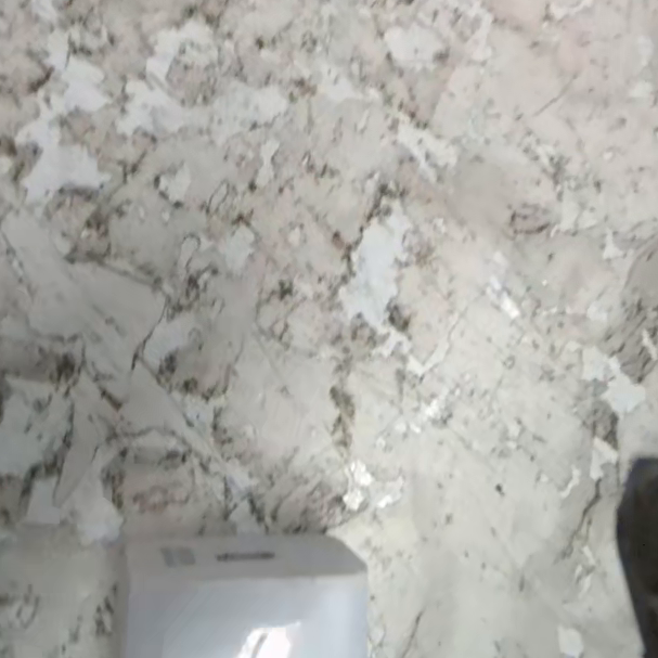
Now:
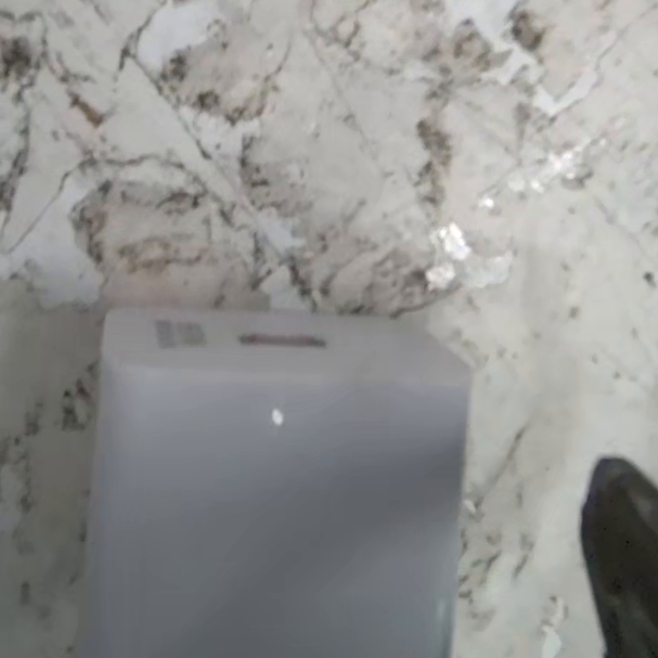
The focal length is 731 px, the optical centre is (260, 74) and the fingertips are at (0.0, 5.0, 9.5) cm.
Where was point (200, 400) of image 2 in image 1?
[190, 605]
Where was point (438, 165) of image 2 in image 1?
[346, 418]
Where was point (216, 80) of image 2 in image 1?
[195, 371]
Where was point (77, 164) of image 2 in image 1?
[105, 438]
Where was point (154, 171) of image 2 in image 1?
[156, 438]
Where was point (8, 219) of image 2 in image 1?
[59, 481]
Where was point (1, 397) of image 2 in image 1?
[53, 615]
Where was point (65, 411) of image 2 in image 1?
[97, 622]
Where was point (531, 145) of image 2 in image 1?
[408, 398]
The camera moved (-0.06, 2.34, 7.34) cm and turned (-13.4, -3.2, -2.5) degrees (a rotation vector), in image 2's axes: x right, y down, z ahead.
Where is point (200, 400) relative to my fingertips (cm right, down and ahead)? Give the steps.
In image 1: (190, 605)
Lens distortion: small, but non-square pixels can throw off triangulation
Depth ≈ 8.3 cm
Right of the camera ≈ -0.7 cm
Down from the camera ≈ 3.4 cm
Offset = (right, down, depth) - fingertips = (-0.7, 3.4, 8.3) - (0.0, 5.0, 9.5) = (-0.7, -1.6, -1.2) cm
Would closing now pinch that exact spot? no
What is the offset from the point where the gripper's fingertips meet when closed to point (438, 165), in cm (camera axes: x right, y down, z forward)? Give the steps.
In image 1: (346, 418)
Lens distortion: small
Corrected for the turn = (346, 418) rotated by (13.4, 3.2, 2.5) degrees = (369, 232)
Parallax in x = 369 - 438 = -69 px
Pixels from centre = 369 - 260 = 109 px
Depth = (focal length × move right - pixels from centre × move ahead) / parallax = (731 × (-0.06) - 109 × 7.34) / (-69) = (-43.86 - 800.06) / (-69) = -843.92 / (-69) = 12.2 cm
Right of the camera = (x - centre x) × depth / focal length = (438 - 260) × 12.2 / 731 = 3.0 cm
Down from the camera = (y - centre y) × depth / focal length = (165 - 74) × 12.2 / 731 = 1.5 cm
Offset = (right, down, depth) - fingertips = (3.0, 1.5, 12.2) - (0.0, 5.0, 9.5) = (3.0, -3.5, 2.7) cm
Would closing now pinch that exact spot? no
